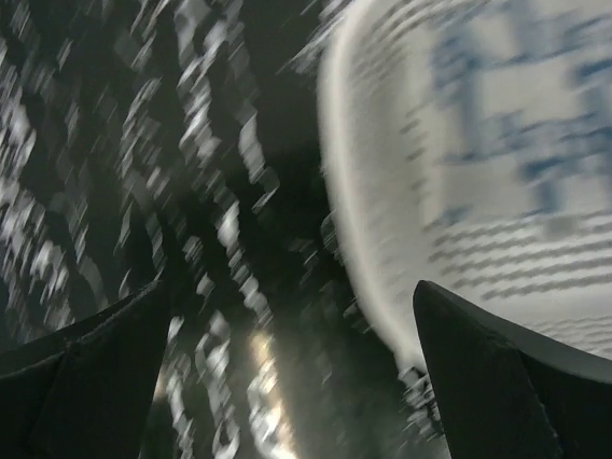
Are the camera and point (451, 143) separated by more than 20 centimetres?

Yes.

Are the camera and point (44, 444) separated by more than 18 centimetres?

No.

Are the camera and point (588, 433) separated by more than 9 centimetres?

No.

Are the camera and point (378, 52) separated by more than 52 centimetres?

No.

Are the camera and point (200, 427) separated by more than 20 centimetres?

Yes.

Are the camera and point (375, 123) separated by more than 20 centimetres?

Yes.

